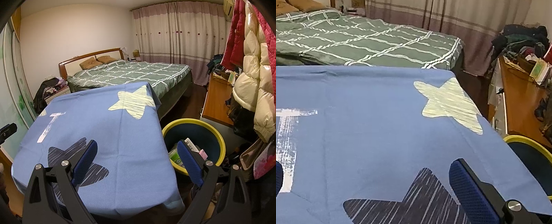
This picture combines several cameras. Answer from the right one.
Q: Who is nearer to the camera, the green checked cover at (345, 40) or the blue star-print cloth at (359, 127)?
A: the blue star-print cloth
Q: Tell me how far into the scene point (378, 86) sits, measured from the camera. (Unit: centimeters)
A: 51.4 centimeters
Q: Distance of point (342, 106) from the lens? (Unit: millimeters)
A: 412 millimeters
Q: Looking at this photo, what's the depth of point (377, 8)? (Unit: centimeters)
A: 320.4 centimeters
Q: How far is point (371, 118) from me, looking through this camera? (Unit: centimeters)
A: 40.2 centimeters
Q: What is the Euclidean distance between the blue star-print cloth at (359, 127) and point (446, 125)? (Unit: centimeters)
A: 18.6 centimeters
